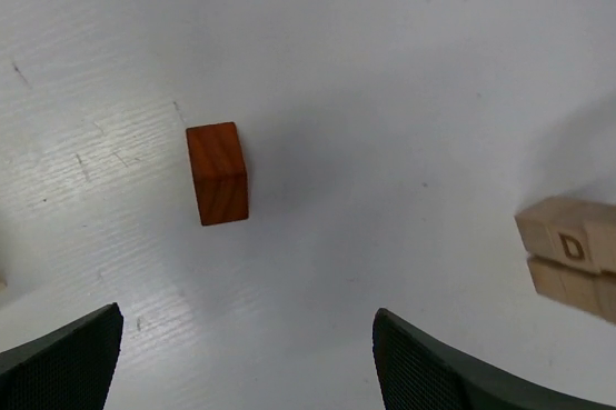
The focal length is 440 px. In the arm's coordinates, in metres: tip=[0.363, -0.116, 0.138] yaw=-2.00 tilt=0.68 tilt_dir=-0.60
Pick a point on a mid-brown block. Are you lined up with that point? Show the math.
Mid-brown block: pixel (220, 177)
Spot straight below the gripper: (226, 246)
Gap right in the image ≈ -0.004 m
Gap up in the image ≈ 0.043 m
Image right, in the arm's axes = (cos(yaw), sin(yaw)) = (cos(-2.00), sin(-2.00)) = (-0.416, -0.909)
Image up, in the arm's axes = (-sin(yaw), cos(yaw)) = (0.909, -0.416)
Move = gap right * image right + gap up * image up = -0.004 * (-0.416, -0.909) + 0.043 * (0.909, -0.416) = (0.041, -0.014) m
Target = tip + move = (0.363, -0.116) + (0.041, -0.014) = (0.404, -0.130) m
Length of the move = sqrt(0.041^2 + (-0.014)^2) = 0.043 m
Lined up (within 0.02 m)? 0.043 >= 0.02, so no
